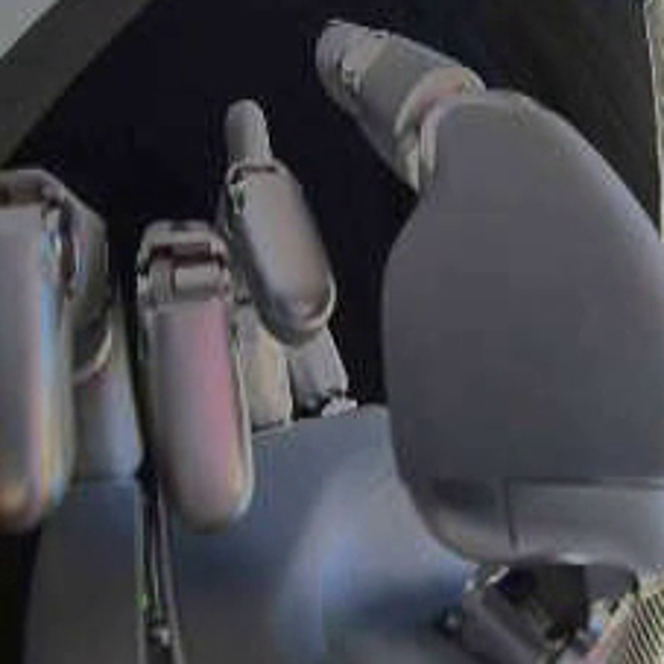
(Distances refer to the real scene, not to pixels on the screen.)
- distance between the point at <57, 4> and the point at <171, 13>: 12.8 cm
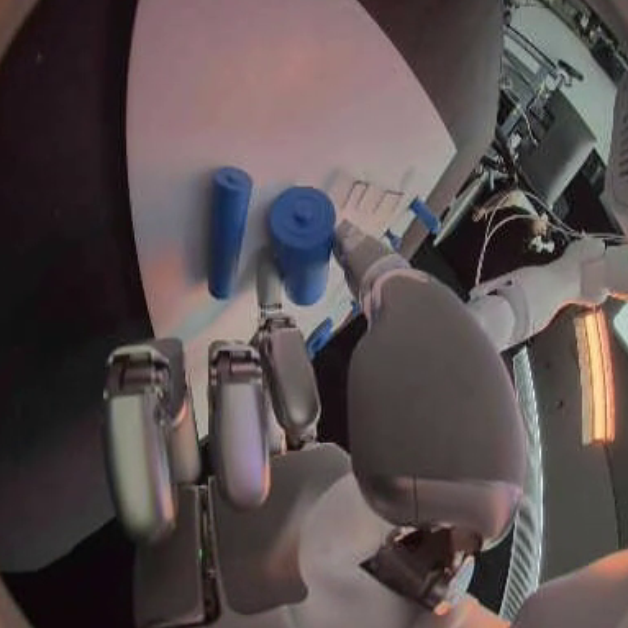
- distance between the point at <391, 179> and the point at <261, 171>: 13.5 cm
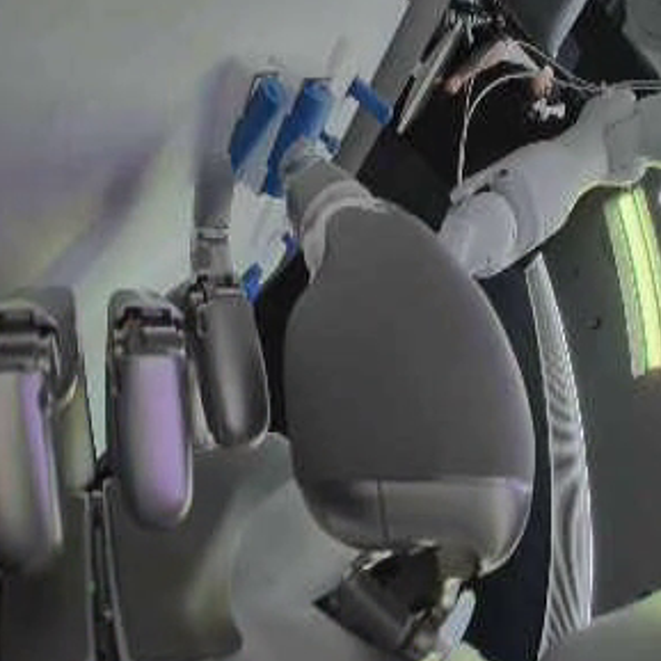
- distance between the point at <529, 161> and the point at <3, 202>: 52.2 cm
